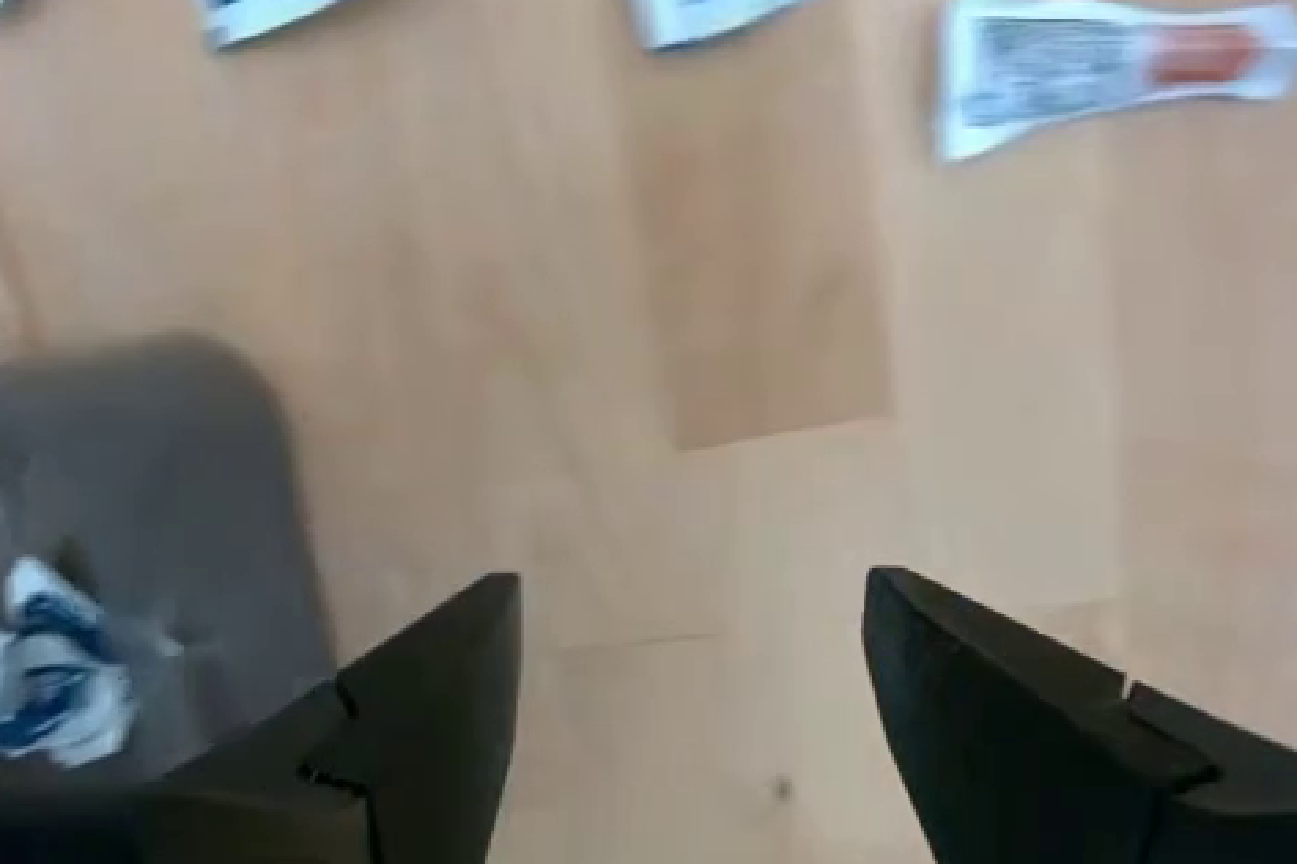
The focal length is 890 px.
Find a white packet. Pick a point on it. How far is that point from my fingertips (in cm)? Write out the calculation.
Where the fingertips would meet: pixel (686, 606), depth: about 10.9 cm
White packet: pixel (1054, 61), depth: about 16.7 cm
Forward = object depth - fingertip depth = 16.7 - 10.9 = 5.8 cm
Right of the fingertips: about 7.6 cm
Down from the fingertips: about -9.3 cm
Total distance = sqrt(forward^2 + right^2 + down^2) = sqrt(5.8^2 + 7.6^2 + (-9.3)^2) = 13.3 cm
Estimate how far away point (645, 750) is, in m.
0.221
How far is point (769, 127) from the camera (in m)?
0.176
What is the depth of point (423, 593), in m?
0.213
